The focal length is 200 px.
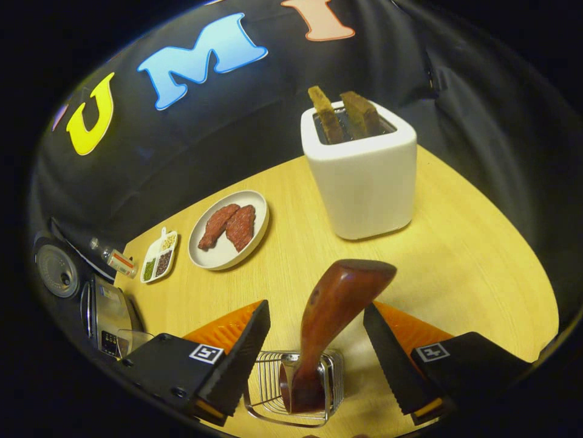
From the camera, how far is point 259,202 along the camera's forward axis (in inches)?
16.60

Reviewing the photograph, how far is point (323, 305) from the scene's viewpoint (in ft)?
0.250

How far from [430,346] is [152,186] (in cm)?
79.0

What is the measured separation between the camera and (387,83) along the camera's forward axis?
0.455 meters

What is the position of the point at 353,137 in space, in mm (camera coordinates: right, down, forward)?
(70, -110, 202)

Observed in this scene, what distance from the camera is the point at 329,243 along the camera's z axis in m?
0.297

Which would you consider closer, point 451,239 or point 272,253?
point 451,239

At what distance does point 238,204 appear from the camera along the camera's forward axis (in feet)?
1.505

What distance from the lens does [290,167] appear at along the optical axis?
51.9 cm

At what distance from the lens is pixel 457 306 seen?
0.146 meters

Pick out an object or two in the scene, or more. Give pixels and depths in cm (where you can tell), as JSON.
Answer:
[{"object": "tabletop", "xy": [473, 255], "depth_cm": 17.6}, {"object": "small tray", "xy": [160, 258], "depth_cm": 44.1}, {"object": "chopstick holder", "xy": [297, 389]}, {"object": "plate", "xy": [212, 258], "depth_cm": 36.6}, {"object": "wooden spoon", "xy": [327, 322], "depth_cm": 7.8}, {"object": "toaster", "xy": [361, 176], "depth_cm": 18.3}]

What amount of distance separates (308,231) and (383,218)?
136mm

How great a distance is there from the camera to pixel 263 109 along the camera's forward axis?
490 mm

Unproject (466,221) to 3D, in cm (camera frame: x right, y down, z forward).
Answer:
(27.4, 0.1, 21.3)

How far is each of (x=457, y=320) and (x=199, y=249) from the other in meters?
0.483

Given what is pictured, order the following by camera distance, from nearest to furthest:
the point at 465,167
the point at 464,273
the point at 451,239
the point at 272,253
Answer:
the point at 464,273
the point at 451,239
the point at 272,253
the point at 465,167

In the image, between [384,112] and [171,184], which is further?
[171,184]

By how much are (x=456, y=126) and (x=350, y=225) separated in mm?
630
